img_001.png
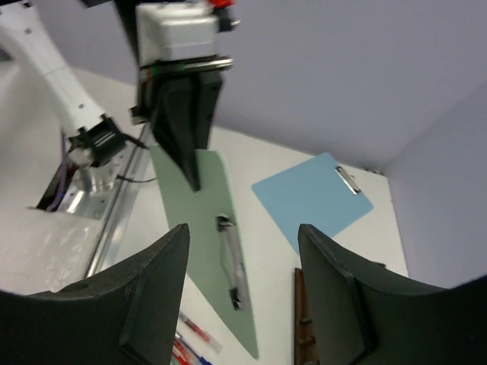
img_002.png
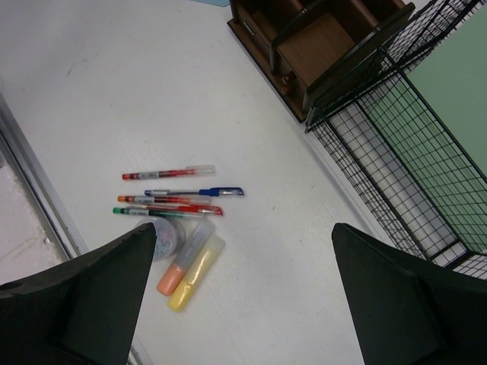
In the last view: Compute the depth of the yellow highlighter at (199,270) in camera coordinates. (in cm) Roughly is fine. Estimated at 42 cm.
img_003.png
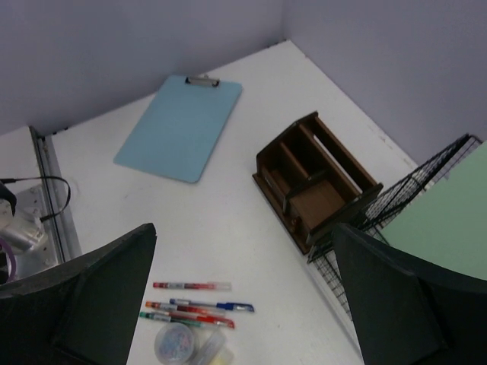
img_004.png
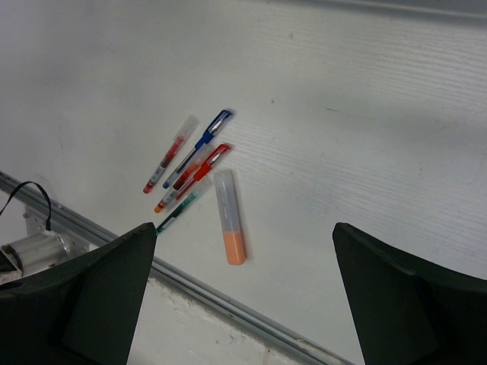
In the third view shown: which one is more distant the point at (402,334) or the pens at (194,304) The pens at (194,304) is more distant.
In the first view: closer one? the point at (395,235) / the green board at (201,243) The green board at (201,243) is in front.
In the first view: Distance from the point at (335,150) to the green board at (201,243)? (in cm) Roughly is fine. It's about 69 cm.
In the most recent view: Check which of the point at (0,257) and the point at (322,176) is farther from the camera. The more distant is the point at (0,257).
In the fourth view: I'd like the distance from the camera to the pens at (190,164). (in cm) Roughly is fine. About 38 cm from the camera.
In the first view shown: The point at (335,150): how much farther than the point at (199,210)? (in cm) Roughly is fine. About 60 cm further away.
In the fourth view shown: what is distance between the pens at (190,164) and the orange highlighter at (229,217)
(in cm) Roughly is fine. Approximately 8 cm.
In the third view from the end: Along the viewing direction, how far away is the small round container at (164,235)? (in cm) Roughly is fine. Depth: 40 cm.
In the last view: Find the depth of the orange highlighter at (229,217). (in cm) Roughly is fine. 36 cm from the camera.
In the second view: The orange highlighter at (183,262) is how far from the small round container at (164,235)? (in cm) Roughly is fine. About 5 cm apart.
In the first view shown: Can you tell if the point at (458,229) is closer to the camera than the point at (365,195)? Yep.
